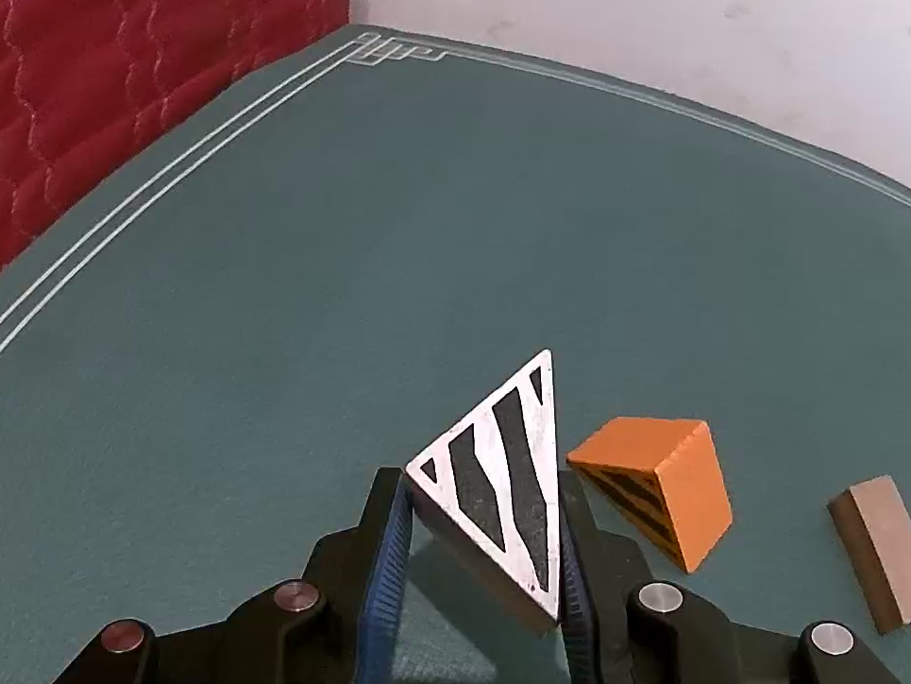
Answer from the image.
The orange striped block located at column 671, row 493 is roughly 3.8 centimetres across.
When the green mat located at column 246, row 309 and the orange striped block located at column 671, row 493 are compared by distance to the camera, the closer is the orange striped block.
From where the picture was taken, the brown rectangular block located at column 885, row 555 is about 15.8 centimetres away.
